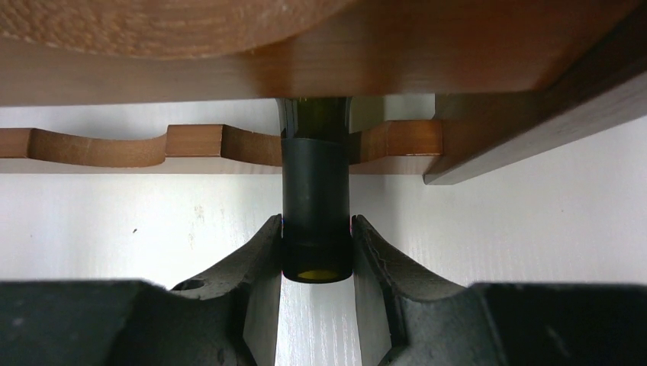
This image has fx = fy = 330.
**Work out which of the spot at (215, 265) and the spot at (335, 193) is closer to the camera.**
spot at (215, 265)

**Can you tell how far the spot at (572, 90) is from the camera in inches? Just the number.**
1.9

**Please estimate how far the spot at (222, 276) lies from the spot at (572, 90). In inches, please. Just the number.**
3.0

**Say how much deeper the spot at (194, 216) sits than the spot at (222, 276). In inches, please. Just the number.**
4.1

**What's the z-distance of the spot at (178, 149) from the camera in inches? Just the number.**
5.7

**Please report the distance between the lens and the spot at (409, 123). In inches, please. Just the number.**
5.2

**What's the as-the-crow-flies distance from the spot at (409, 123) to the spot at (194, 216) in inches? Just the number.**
4.9

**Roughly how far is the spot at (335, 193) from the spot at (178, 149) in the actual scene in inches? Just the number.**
2.9

